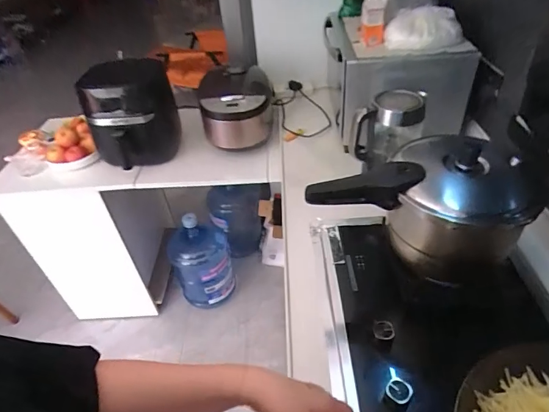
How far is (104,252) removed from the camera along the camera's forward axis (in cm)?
145.7

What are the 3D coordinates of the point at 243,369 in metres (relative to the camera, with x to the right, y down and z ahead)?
(-0.036, 0.185, 0.428)

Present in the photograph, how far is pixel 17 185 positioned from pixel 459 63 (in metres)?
1.461

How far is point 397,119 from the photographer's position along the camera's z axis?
35.34 inches

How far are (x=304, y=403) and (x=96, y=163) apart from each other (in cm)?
119.3

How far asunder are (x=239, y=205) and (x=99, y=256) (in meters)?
0.615

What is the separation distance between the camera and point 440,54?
1.018m

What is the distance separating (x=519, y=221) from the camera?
625 millimetres

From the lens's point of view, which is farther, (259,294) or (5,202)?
(259,294)

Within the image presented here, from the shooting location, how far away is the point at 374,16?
3.405ft

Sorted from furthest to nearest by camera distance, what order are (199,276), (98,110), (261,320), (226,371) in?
(261,320), (199,276), (98,110), (226,371)

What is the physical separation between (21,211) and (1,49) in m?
0.951

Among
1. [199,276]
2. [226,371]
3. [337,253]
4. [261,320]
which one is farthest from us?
[261,320]

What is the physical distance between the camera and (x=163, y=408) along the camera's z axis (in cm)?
42.1

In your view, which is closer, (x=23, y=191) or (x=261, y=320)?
(x=23, y=191)

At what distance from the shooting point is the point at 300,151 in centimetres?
130.3

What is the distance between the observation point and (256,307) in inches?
72.30

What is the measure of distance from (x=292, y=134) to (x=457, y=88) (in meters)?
0.520

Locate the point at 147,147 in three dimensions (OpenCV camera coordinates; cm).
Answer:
(-40.5, -18.6, 120.9)

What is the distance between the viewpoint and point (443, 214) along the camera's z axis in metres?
0.605

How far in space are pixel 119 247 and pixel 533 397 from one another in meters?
1.313

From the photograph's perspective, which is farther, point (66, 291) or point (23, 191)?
point (66, 291)

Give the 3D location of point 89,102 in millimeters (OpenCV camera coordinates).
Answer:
(-599, -336, 1228)
